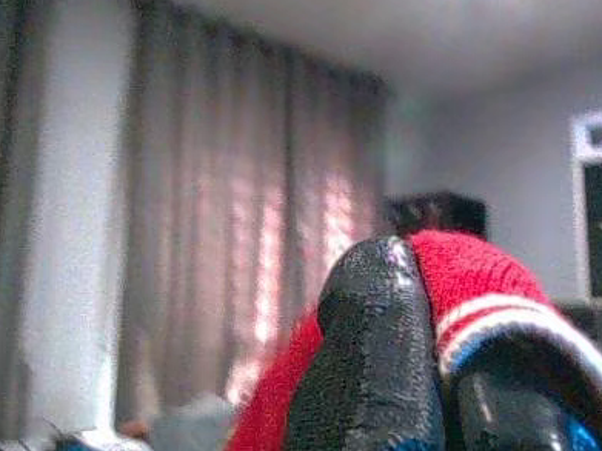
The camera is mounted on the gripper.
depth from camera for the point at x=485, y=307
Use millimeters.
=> 69 mm.
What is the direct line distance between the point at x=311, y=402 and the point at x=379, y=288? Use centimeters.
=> 1.7 cm.
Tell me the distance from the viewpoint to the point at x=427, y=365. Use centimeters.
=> 6.2 cm.
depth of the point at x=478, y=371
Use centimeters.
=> 6.3 cm.
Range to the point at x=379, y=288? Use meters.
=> 0.072 m.
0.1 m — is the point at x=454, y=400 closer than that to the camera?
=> Yes.
